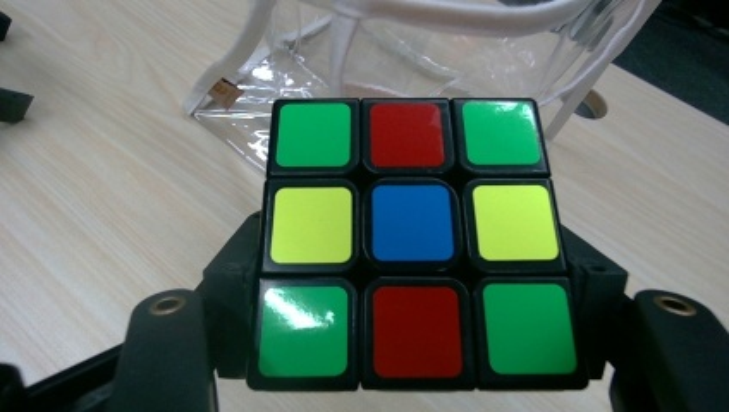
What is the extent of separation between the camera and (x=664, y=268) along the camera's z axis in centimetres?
28.8

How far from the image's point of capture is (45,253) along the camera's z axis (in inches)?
8.94

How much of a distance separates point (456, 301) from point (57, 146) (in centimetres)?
31.4

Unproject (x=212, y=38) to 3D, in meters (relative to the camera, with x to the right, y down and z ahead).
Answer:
(-0.138, -0.152, 0.338)

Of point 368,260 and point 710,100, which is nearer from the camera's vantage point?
point 368,260

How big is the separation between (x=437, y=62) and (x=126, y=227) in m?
0.302

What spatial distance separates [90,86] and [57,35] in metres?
0.070

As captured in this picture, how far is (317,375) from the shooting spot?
58 mm

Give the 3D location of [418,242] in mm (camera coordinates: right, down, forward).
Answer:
(9, 6, 63)

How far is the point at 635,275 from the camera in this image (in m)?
0.280

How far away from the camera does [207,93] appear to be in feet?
0.926

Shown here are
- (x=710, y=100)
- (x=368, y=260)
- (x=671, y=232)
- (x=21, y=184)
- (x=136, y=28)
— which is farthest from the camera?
(x=710, y=100)

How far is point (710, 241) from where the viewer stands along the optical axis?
0.307 meters

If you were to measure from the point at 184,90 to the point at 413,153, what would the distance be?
295 millimetres

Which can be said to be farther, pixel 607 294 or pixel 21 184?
pixel 21 184

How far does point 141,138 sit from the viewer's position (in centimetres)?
27.7

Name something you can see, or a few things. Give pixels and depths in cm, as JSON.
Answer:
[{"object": "puzzle cube", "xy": [408, 241], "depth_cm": 6.3}]

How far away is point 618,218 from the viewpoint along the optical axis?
0.305 meters
